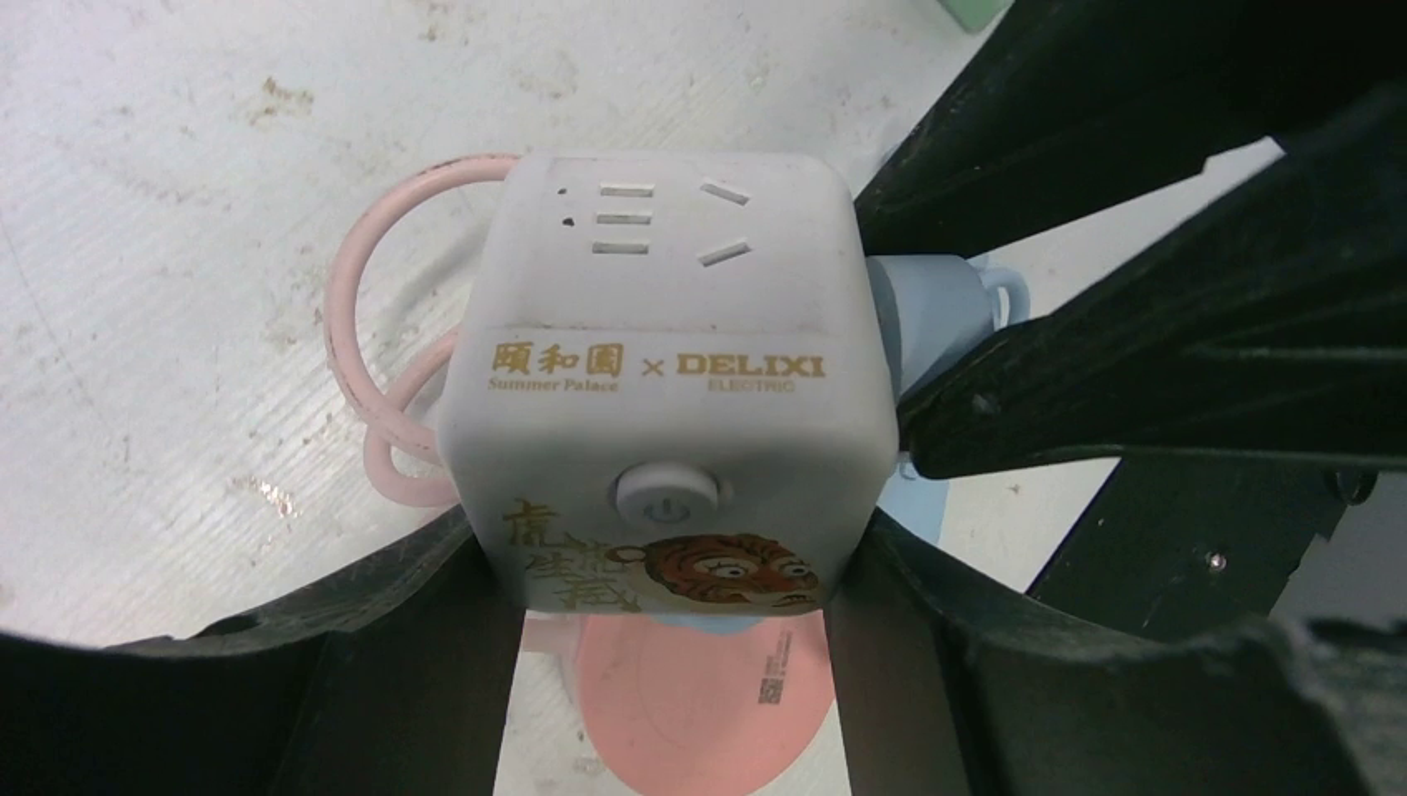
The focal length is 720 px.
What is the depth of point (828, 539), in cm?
9.9
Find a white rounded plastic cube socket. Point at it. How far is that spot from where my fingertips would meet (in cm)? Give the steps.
Where the fingertips would meet: at (674, 488), depth ≈ 14.9 cm
White rounded plastic cube socket: at (671, 352), depth ≈ 8.5 cm
Ahead = object depth − fingertip depth = 8.5 − 14.9 = -6.4 cm
Right of the fingertips ≈ 0.2 cm
Down from the fingertips ≈ -2.3 cm
Distance = √(ahead² + right² + down²) = √((-6.4)² + 0.2² + (-2.3)²) = 6.8 cm
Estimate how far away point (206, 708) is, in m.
0.052
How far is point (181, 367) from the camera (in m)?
0.227
